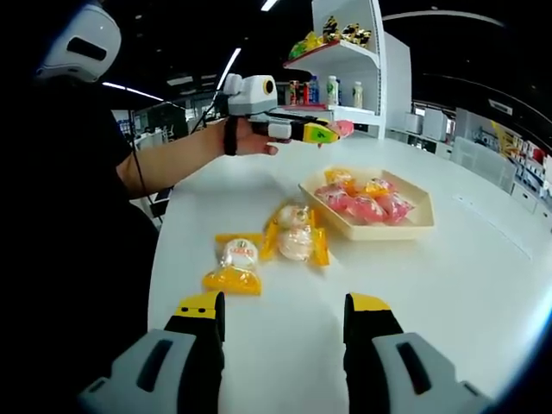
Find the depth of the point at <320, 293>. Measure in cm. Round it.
approx. 14 centimeters
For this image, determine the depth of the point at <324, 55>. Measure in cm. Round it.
approx. 75 centimeters
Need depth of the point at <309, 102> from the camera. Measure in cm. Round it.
approx. 102 centimeters
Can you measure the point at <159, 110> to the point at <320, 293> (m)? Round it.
approx. 6.05 meters
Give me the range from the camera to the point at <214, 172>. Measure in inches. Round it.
approx. 17 inches
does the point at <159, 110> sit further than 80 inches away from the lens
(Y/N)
Y
